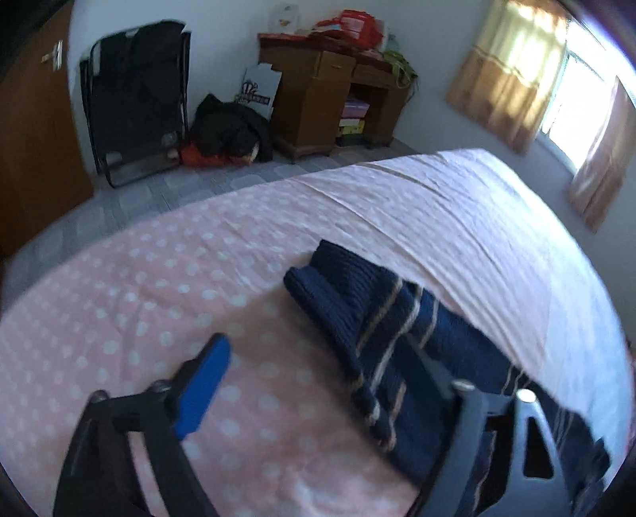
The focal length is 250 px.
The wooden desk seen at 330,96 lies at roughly 112.5 cm from the camera.
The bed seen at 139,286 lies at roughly 13.3 cm from the camera.
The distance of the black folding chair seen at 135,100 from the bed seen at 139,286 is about 129.5 cm.
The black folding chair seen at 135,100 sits 73.8 cm from the camera.
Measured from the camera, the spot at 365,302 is 15.2 cm away.
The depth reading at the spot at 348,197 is 23.8 cm.
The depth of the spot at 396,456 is 10.1 cm.
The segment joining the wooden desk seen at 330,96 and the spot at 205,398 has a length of 148.7 cm.
